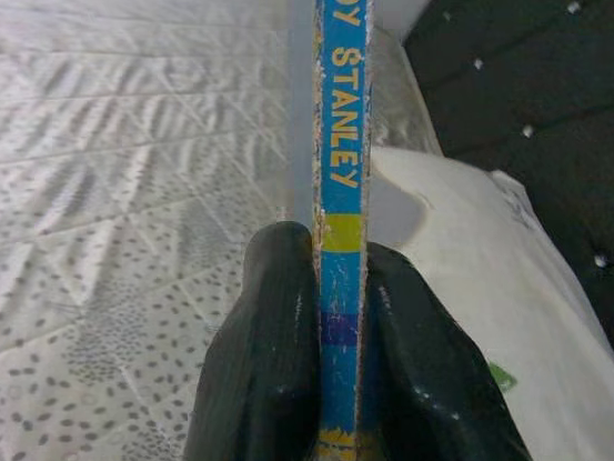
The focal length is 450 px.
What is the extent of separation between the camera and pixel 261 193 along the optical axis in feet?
2.104

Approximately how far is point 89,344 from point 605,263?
2.070 ft

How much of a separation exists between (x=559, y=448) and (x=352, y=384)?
15.89 inches

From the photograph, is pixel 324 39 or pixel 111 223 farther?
pixel 111 223

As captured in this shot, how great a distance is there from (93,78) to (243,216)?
0.290 m

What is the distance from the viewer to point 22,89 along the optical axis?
1.801 feet

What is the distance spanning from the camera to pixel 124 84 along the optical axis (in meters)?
0.646

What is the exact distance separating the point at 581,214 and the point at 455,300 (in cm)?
33.4

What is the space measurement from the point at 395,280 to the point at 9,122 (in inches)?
22.69

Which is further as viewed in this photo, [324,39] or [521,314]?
[521,314]

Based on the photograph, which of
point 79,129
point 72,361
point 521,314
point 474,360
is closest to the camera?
point 474,360

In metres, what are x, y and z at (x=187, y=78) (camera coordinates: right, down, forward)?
(-0.196, -0.248, 0.730)

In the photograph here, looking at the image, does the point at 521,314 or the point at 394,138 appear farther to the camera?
the point at 394,138

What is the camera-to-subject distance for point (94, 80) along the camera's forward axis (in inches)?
24.47

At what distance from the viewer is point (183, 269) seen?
0.496 metres

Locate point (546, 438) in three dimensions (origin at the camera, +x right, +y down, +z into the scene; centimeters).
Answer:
(20.1, 17.4, 38.4)

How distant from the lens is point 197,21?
0.866 m

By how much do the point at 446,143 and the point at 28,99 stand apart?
790 mm

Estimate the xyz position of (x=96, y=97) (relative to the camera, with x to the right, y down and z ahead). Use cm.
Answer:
(-28.5, -18.0, 60.2)

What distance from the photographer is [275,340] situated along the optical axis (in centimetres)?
6.1

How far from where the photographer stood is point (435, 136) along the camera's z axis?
1.038 metres

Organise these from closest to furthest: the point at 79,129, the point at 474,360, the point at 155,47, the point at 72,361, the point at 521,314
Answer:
the point at 474,360 → the point at 72,361 → the point at 521,314 → the point at 79,129 → the point at 155,47

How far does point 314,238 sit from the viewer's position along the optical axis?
0.238ft
